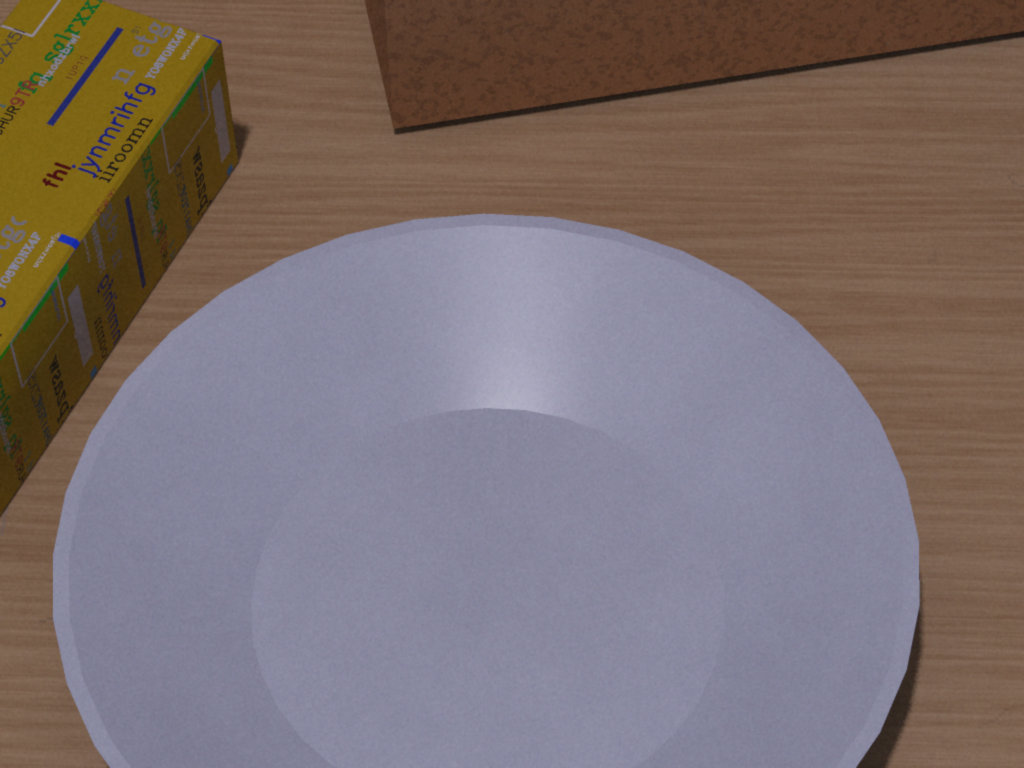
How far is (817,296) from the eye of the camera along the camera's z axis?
1.919 feet

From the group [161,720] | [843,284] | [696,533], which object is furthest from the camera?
[843,284]

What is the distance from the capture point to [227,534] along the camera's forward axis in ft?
1.782

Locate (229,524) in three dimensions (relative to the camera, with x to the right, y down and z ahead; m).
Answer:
(-0.055, 0.027, 0.544)

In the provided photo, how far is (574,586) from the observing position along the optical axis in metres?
0.539

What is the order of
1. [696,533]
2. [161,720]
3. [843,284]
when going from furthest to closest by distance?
[843,284]
[696,533]
[161,720]

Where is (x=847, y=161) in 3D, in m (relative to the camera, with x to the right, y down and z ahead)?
(0.072, -0.048, 0.607)

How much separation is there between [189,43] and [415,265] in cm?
6.6

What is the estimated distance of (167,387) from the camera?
21.58 inches

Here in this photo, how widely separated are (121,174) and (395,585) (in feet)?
0.323

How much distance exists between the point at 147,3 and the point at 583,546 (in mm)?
178

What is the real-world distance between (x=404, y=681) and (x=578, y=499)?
5.3 centimetres

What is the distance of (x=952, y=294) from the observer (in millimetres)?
585

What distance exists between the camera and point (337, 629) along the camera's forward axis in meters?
0.534

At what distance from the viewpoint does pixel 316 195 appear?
603mm

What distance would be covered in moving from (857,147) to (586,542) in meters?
0.120

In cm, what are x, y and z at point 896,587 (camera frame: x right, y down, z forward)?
(7.1, 3.7, 51.7)

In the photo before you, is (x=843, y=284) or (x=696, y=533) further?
(x=843, y=284)

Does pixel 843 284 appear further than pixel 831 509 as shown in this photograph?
Yes

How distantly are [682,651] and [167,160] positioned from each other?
0.481 feet

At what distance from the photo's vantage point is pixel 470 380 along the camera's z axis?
565 mm

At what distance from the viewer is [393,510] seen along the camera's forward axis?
55.0 centimetres

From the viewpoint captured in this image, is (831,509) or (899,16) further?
(899,16)
